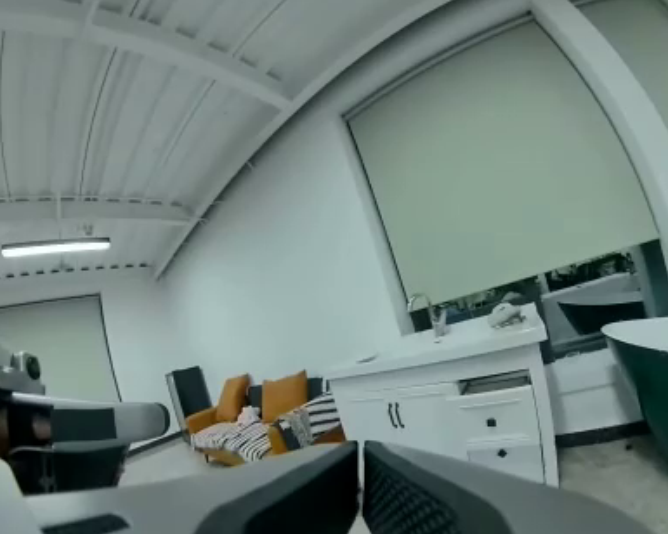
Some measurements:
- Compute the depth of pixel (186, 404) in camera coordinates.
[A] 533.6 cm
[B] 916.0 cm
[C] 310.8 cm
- C
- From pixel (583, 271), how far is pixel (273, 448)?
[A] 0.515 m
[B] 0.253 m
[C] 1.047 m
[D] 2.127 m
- D
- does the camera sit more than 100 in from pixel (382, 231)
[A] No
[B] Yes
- A
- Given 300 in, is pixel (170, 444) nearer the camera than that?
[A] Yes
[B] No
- A
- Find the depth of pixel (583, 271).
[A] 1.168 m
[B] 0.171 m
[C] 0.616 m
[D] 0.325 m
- A
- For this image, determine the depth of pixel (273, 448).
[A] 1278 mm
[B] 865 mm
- A
